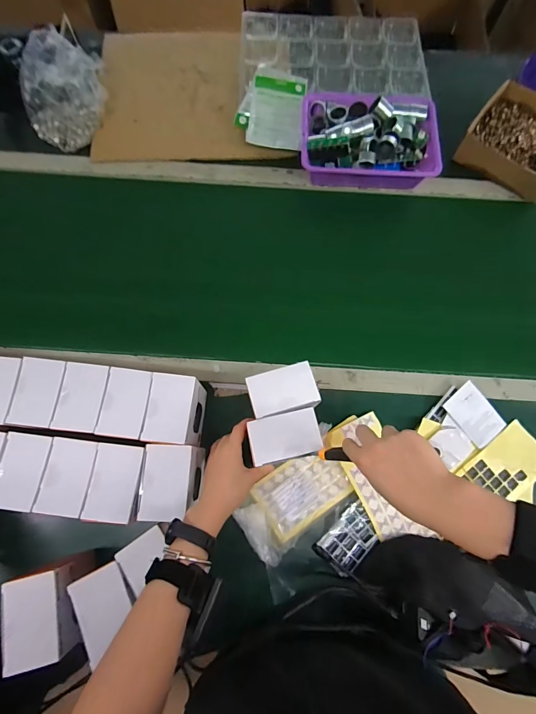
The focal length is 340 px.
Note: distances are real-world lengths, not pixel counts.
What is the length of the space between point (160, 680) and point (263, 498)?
0.270 metres

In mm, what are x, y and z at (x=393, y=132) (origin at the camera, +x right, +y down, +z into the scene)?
(250, -447, 684)

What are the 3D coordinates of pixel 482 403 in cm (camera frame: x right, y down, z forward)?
(37.3, 8.0, 59.8)

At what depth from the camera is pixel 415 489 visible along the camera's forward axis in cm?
31.3

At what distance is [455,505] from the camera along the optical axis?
0.291 m

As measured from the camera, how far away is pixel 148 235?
949 mm

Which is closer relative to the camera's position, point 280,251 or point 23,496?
point 23,496

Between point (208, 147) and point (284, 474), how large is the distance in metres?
0.717

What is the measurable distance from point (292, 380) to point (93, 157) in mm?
692

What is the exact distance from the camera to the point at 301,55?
83.2 centimetres

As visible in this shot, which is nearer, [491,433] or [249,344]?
[491,433]

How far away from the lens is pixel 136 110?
2.596ft

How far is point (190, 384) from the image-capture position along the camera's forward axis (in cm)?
50.0

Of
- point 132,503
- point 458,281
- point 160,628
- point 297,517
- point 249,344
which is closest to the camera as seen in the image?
point 160,628

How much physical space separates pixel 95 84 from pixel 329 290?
0.830 m

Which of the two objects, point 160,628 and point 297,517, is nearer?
point 160,628

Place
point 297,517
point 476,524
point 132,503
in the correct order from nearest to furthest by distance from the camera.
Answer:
point 476,524 < point 132,503 < point 297,517

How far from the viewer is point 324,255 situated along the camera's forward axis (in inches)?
44.58

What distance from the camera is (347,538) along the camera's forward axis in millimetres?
540

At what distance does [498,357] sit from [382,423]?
625 millimetres

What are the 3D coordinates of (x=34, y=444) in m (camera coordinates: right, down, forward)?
(-0.326, 0.122, 0.481)

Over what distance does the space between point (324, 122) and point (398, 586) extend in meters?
0.845

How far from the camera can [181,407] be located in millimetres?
488
